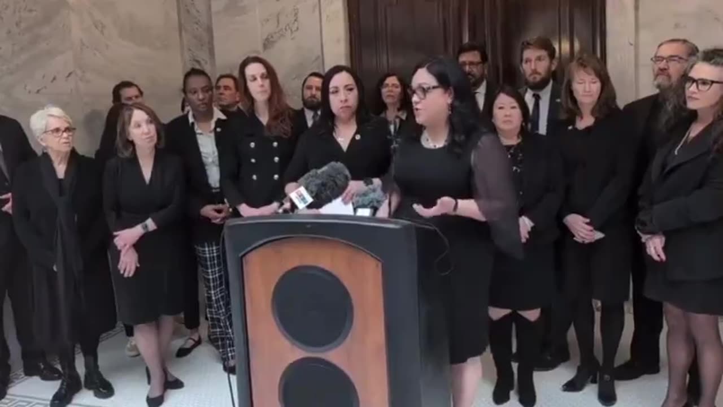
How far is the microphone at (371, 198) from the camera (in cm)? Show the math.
Edges: (352, 200), (386, 200)
Real span across the line of sight ≈ 10.7 cm
Span in pixels = 386 − 352 = 34 px
Focal length ≈ 720 px
Depth = focal length × real span ÷ span in pixels = 720 × 10.7 ÷ 34 = 226.6 cm
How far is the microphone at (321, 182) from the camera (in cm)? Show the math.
Edges: (292, 205), (349, 172)
Real span across the line of sight ≈ 18.4 cm
Span in pixels = √((349 − 292)² + (205 − 172)²) = 66 px
Depth = focal length × real span ÷ span in pixels = 720 × 18.4 ÷ 66 = 200.7 cm
